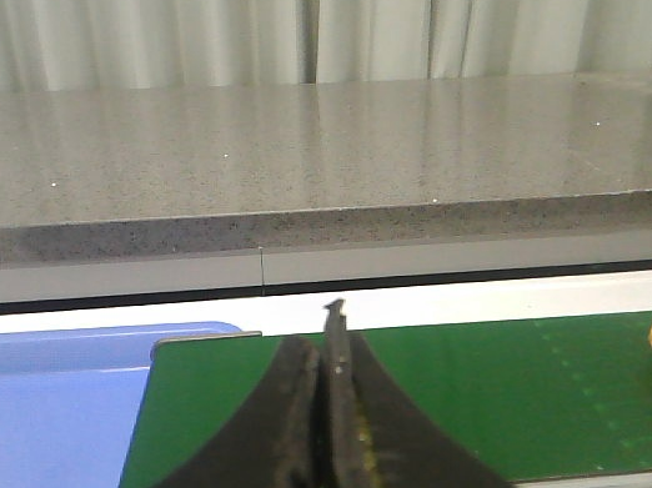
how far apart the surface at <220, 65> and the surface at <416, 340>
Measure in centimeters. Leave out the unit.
79.4
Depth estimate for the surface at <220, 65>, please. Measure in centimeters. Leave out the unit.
108.5
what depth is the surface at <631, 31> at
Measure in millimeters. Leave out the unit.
1167
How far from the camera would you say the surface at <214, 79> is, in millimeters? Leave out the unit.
1101
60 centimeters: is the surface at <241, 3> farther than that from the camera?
yes
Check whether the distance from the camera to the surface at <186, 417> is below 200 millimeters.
no
